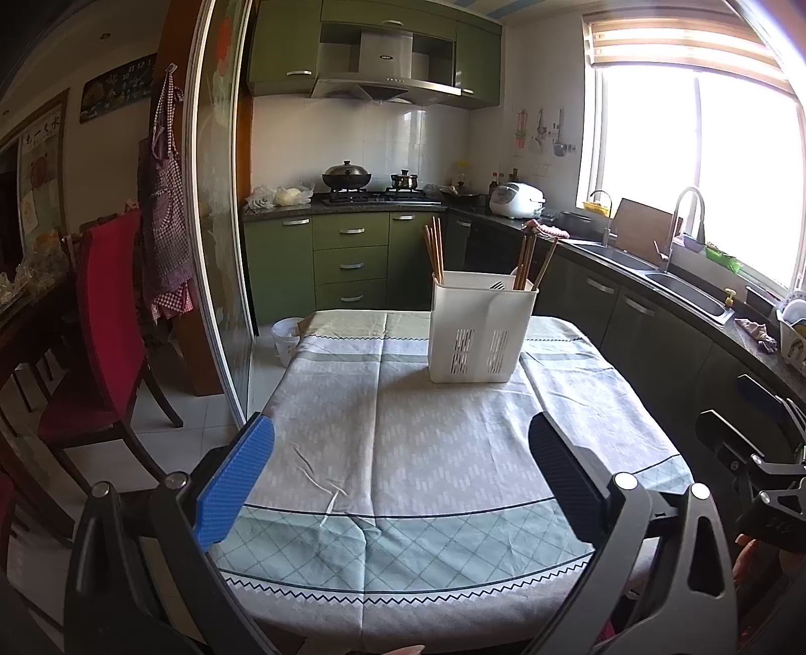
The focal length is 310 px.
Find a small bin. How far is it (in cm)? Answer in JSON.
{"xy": [479, 324], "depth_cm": 41.2}
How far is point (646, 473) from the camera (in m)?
0.288
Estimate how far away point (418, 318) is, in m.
0.647
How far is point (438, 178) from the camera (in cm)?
230.6
